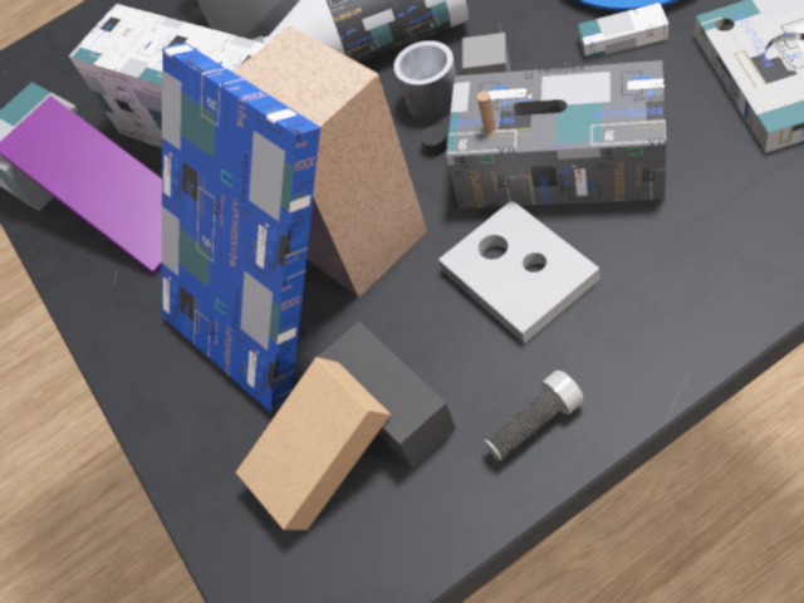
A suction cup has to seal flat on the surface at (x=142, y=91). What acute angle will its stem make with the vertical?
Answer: 90 degrees
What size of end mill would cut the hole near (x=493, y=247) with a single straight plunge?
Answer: 2.1 centimeters
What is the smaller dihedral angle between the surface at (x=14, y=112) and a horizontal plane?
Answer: 0 degrees
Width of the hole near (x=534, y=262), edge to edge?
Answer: 1.7 centimeters
